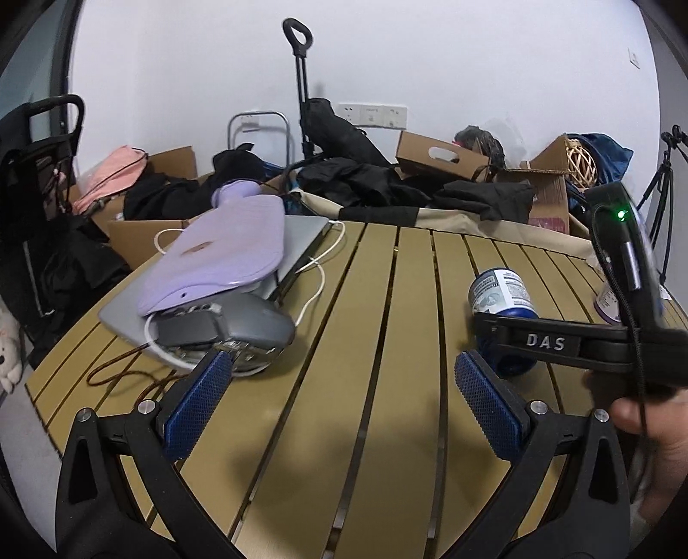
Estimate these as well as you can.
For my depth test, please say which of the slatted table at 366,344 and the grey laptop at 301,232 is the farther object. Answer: the grey laptop
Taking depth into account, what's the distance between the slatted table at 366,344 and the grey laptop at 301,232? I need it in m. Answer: 0.207 m
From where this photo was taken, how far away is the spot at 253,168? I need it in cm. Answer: 70.2 cm
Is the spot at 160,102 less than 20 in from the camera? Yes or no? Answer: no
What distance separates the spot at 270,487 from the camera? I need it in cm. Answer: 12.5 cm
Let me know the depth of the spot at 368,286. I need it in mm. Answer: 310 mm
